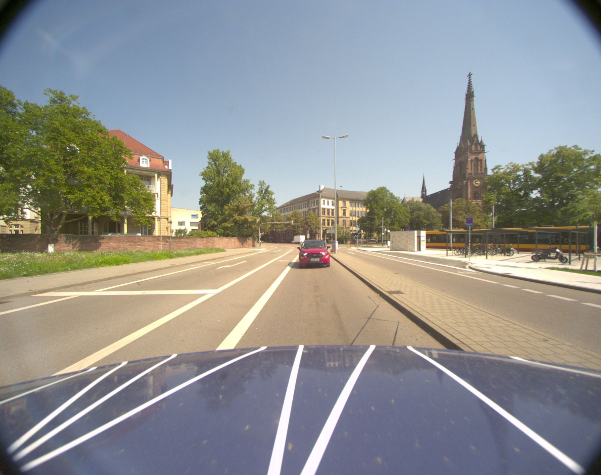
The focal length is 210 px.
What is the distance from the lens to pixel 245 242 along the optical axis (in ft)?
149

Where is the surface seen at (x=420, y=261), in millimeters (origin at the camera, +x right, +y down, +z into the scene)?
(9733, 1741, 17274)

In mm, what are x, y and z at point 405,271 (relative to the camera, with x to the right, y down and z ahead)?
(5601, 1693, 11345)

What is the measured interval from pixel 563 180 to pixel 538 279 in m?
56.9

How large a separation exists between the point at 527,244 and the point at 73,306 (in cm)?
4141

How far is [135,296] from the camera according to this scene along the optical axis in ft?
22.7

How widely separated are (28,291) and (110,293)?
8.65 feet

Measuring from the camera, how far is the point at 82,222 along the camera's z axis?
112ft

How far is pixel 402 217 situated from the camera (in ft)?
235

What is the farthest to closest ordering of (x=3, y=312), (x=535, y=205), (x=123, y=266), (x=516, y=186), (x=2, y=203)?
(x=516, y=186) > (x=535, y=205) > (x=2, y=203) > (x=123, y=266) > (x=3, y=312)

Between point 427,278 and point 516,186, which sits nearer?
point 427,278

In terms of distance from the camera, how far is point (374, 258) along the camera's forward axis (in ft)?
64.1

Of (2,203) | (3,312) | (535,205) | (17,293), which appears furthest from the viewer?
(535,205)

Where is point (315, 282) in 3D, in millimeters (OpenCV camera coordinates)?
(550, 1724, 8521)

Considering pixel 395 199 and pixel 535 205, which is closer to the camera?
pixel 535 205

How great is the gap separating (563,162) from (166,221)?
80201 mm

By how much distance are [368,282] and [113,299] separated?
28.1ft

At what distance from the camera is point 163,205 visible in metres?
42.0

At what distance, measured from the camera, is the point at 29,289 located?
25.1 ft

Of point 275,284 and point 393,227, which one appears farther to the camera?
point 393,227

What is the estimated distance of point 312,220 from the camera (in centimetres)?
7867

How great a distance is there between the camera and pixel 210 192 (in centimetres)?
5047

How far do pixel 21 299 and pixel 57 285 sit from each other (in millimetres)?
1984
